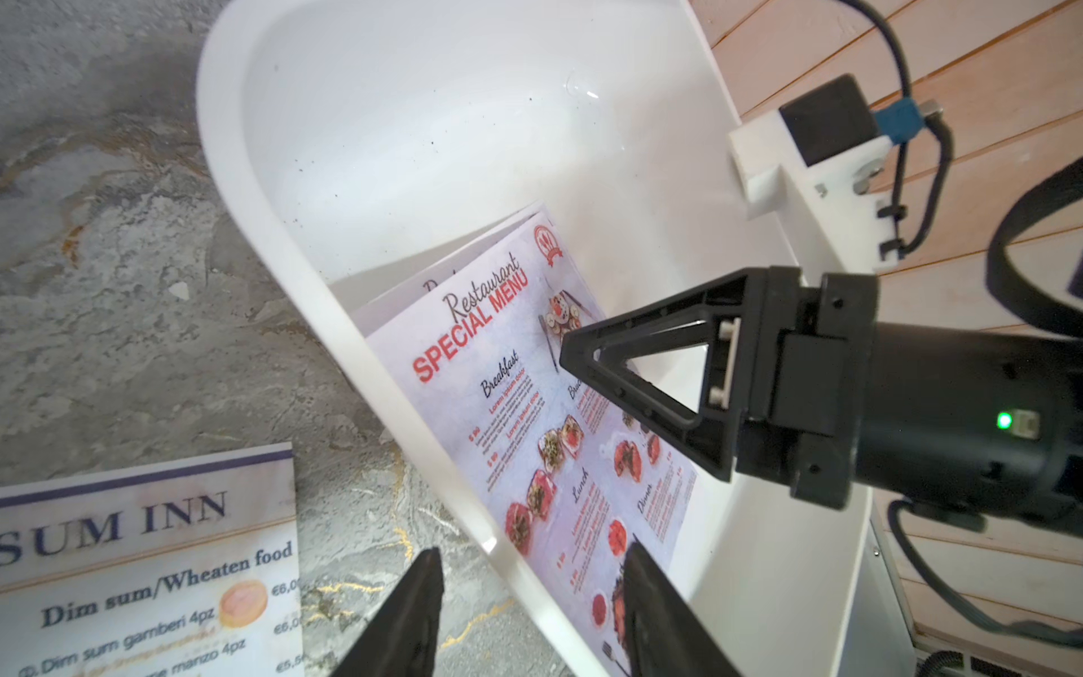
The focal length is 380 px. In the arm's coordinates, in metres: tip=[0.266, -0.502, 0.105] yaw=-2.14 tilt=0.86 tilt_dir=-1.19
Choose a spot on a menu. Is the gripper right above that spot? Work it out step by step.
Menu: at (581, 483)
Where the gripper would land: (506, 547)
Error right in the picture: about 0.080 m
Error up in the picture: about 0.003 m
Picture right, in the arm's axes = (cos(yaw), sin(yaw)) = (cos(-2.14), sin(-2.14)) = (-0.539, -0.842)
Picture up, in the arm's axes = (-sin(yaw), cos(yaw)) = (0.842, -0.539)
Move = error right * picture right + error up * picture up = 0.080 * (-0.539, -0.842) + 0.003 * (0.842, -0.539) = (-0.041, -0.069) m
Target = tip + move = (0.266, -0.502) + (-0.041, -0.069) = (0.225, -0.571) m
Distance to move = sqrt((-0.041)^2 + (-0.069)^2) = 0.080 m
Lined up (within 0.02 m)? 0.080 >= 0.02, so no
